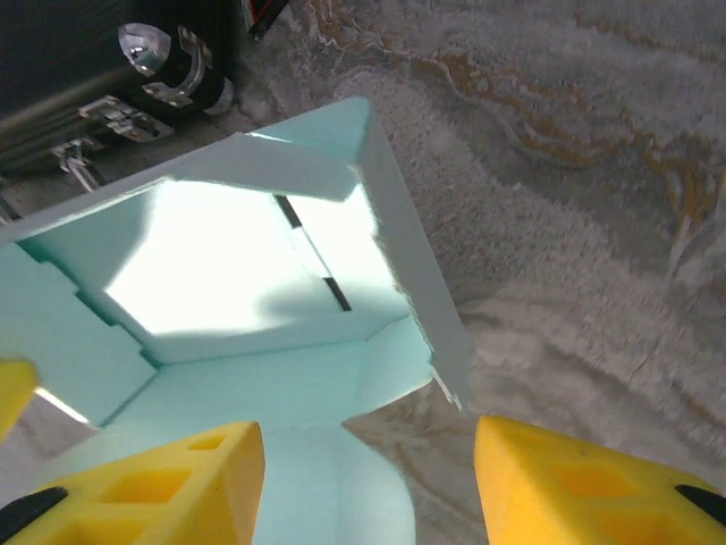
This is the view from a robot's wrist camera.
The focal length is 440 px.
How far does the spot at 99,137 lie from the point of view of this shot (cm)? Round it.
25 centimeters

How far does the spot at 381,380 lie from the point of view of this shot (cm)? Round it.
17 centimeters

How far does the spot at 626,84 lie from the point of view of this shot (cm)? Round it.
17 centimeters

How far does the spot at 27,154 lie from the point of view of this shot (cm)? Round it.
27 centimeters

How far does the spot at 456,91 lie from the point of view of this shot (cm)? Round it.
19 centimeters

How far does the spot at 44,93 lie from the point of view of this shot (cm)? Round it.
22 centimeters

